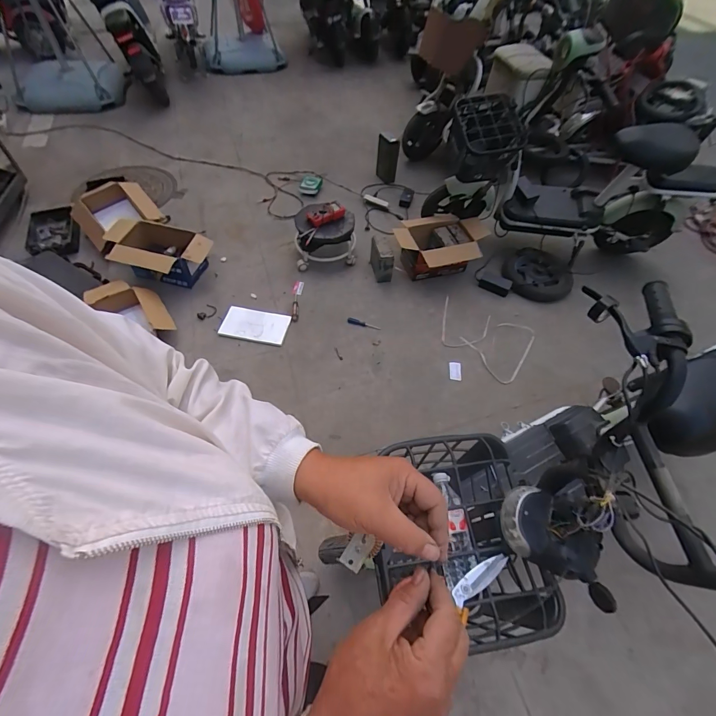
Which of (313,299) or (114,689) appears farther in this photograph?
(313,299)

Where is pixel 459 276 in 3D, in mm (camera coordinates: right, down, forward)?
(574, -462, 2043)

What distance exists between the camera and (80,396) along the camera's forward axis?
0.187m

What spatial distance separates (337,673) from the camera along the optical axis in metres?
0.250

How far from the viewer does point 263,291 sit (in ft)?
6.118

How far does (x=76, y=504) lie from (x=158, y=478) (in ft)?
0.135

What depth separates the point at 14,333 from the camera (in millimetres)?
184

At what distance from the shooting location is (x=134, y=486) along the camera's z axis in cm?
18.8

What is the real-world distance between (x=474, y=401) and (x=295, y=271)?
1149 millimetres

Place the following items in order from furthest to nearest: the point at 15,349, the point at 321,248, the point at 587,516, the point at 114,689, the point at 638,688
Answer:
the point at 321,248, the point at 638,688, the point at 587,516, the point at 15,349, the point at 114,689

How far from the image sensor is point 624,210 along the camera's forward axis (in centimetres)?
204.3

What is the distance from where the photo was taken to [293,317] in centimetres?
178.6

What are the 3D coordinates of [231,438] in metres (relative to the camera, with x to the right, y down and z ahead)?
(-0.111, 0.070, 0.315)

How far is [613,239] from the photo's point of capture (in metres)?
2.197

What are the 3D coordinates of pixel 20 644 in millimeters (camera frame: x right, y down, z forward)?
(-124, 105, 133)

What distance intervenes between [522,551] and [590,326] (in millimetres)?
1640

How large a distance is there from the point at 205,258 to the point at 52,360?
1915mm

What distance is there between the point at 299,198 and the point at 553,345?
1.815m

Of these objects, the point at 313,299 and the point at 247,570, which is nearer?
the point at 247,570

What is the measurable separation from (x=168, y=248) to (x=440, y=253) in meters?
1.405

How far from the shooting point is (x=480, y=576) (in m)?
0.548

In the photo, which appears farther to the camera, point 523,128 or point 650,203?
point 650,203

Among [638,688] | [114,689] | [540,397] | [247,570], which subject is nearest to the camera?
[114,689]
